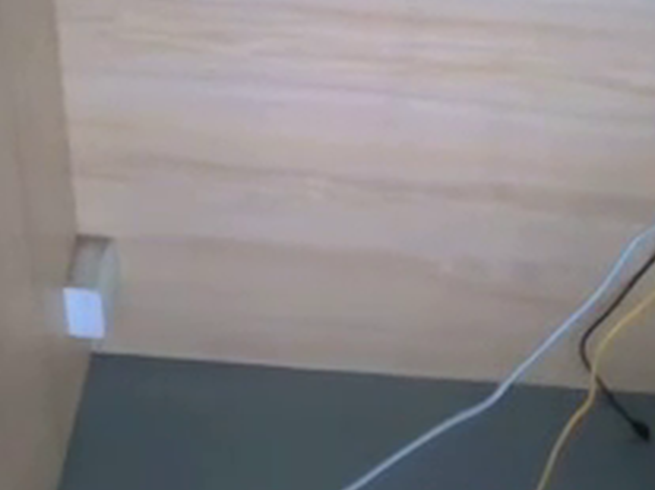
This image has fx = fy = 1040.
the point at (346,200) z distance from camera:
43.3 inches
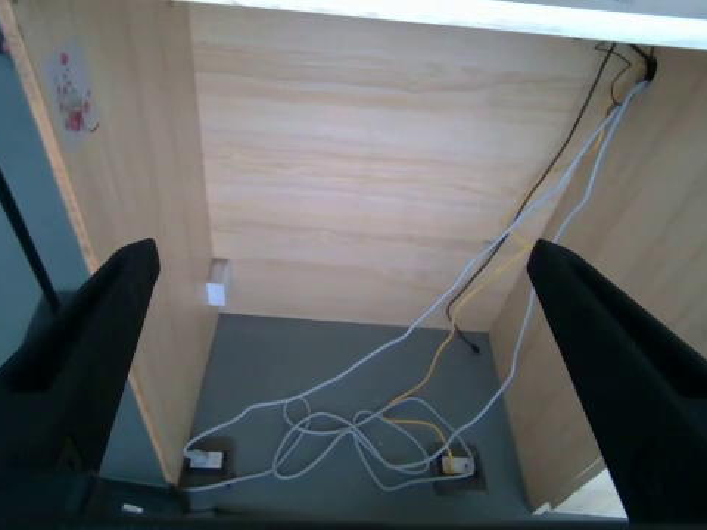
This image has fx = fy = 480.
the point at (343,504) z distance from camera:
39.6 inches
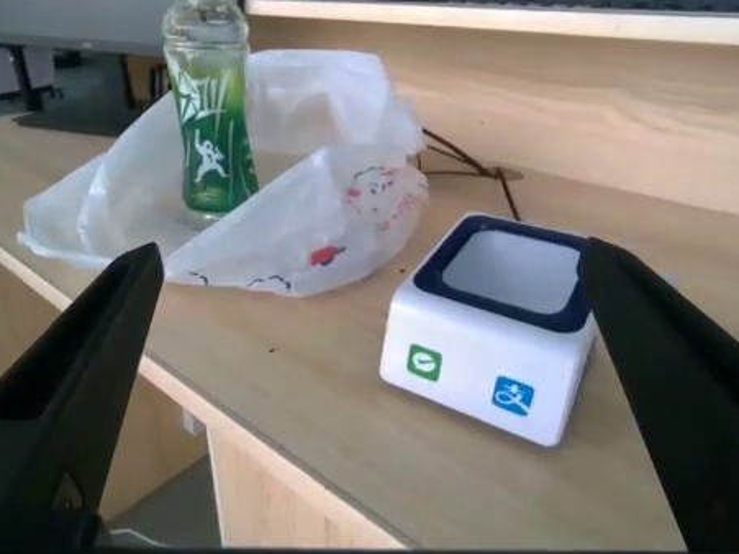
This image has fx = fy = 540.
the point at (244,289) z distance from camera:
15.2 inches
